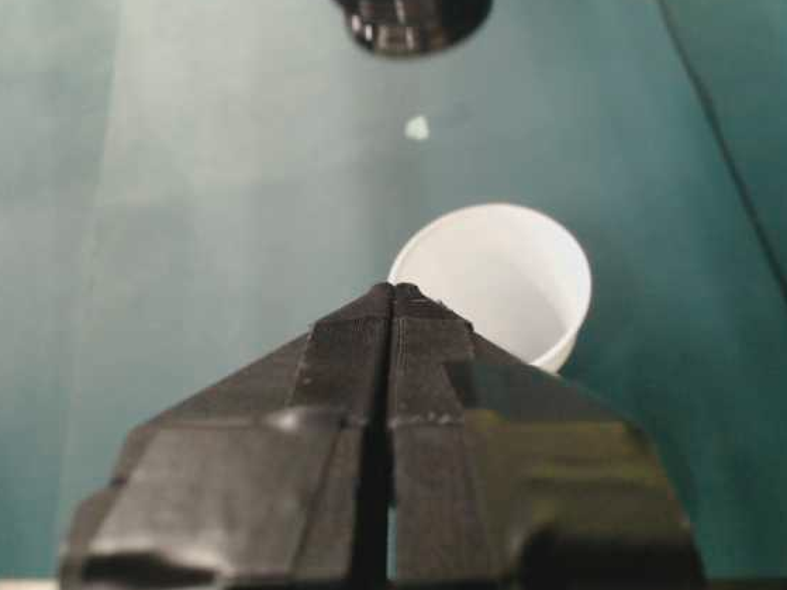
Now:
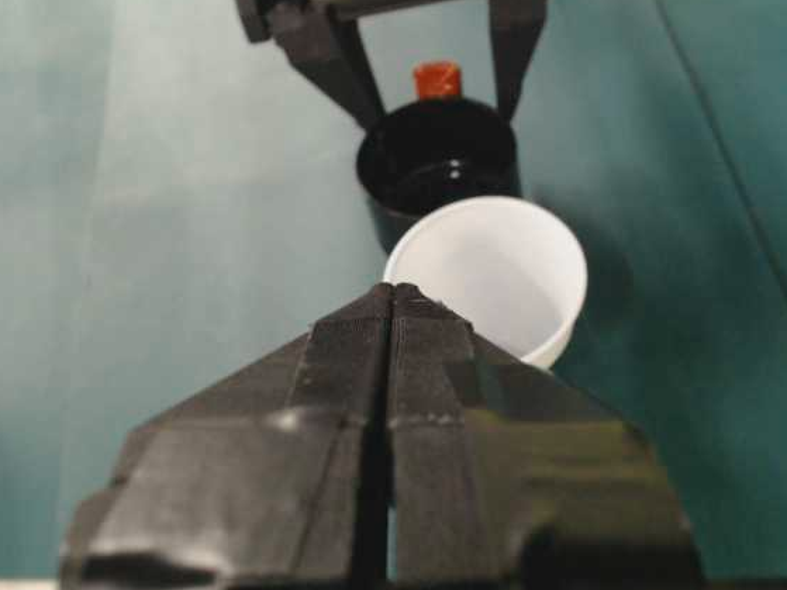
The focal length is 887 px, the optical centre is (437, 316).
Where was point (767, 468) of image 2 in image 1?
[770, 478]
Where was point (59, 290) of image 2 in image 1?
[61, 292]
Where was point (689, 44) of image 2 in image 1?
[693, 55]
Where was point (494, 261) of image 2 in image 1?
[499, 268]
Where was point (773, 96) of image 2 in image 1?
[776, 108]
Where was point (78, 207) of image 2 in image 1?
[80, 209]
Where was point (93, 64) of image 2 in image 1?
[97, 66]
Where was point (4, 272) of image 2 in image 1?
[6, 272]
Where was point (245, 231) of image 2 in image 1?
[249, 235]
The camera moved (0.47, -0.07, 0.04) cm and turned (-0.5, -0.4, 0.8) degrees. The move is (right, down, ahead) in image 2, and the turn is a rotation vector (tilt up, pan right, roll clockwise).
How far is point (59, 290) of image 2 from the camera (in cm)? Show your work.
Same point in image 1: (61, 292)
Lens distortion: small
Corrected for the turn = (61, 292) rotated by (0.5, 0.4, -0.8) degrees = (68, 290)
Shift in x = 68 - 59 = 9 px, too small to triangulate
Depth by eye ≈ 46.3 cm
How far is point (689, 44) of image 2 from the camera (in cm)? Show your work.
Same point in image 1: (693, 55)
Lens distortion: small
Corrected for the turn = (693, 55) rotated by (0.5, 0.4, -0.8) degrees = (697, 42)
Shift in x = 697 - 689 = 8 px, too small to triangulate
Depth by eye ≈ 49.4 cm
